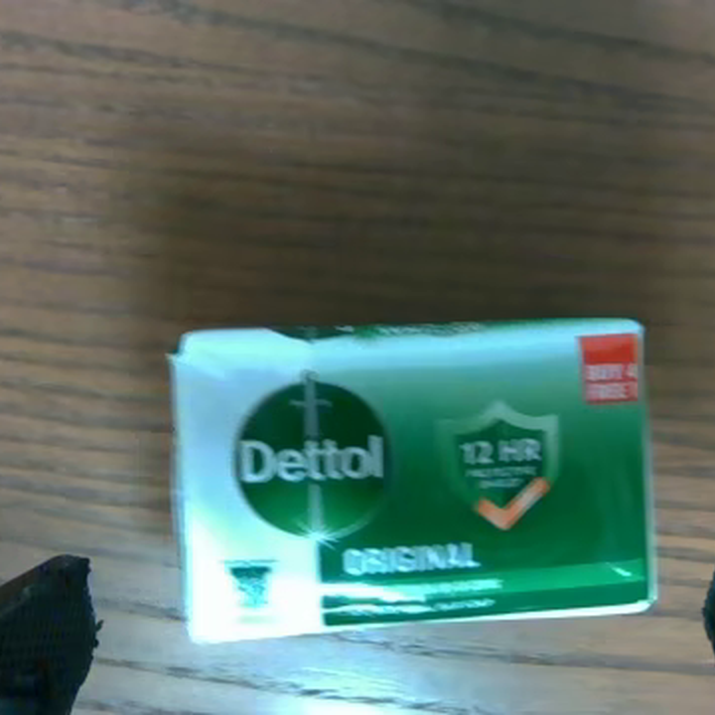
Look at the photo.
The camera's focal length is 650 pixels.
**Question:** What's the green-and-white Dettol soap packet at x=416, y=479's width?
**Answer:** 5.2 cm.

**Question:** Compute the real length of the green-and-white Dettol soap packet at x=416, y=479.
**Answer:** 8.4 cm.

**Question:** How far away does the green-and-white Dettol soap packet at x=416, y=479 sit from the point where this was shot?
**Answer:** 11.2 cm.

